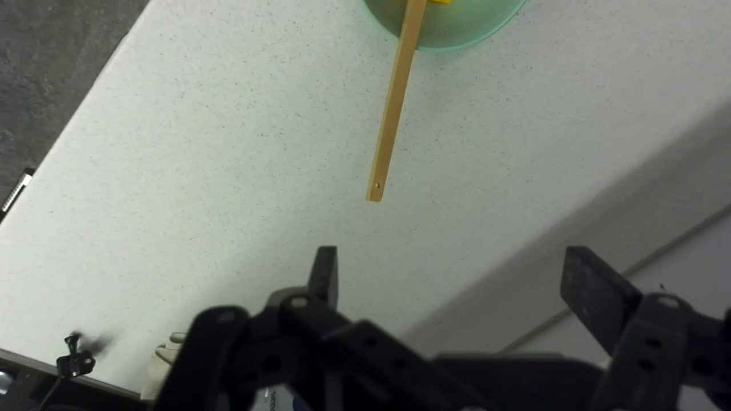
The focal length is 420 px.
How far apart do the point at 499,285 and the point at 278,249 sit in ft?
1.213

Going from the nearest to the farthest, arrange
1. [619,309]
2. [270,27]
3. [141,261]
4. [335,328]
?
[335,328], [619,309], [270,27], [141,261]

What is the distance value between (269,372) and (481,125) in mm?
470

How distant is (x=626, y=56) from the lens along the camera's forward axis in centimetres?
49.4

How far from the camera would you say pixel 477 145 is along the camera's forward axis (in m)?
0.542

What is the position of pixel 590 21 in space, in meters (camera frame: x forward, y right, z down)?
(0.465, 0.247, -0.205)

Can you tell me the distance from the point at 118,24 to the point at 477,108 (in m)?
1.146

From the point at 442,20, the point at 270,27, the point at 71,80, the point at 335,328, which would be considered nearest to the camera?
the point at 335,328

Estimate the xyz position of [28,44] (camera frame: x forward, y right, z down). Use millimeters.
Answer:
(1187, -959, -459)

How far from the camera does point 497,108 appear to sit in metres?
0.515

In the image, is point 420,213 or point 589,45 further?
point 420,213

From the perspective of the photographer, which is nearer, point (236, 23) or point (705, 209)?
point (236, 23)

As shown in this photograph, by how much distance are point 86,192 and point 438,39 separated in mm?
450

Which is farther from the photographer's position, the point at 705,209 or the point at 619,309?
the point at 705,209

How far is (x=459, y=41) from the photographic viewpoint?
0.384 metres

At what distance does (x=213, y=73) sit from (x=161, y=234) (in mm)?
241

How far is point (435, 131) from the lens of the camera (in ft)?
1.719

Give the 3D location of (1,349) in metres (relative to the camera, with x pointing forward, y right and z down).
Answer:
(0.646, -0.563, 0.220)

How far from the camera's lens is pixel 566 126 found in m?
0.540

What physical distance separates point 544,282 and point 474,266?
0.370ft

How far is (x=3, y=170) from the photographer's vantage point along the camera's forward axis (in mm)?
1394

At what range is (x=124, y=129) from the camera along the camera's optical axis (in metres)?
0.474

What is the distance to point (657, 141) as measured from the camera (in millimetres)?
568
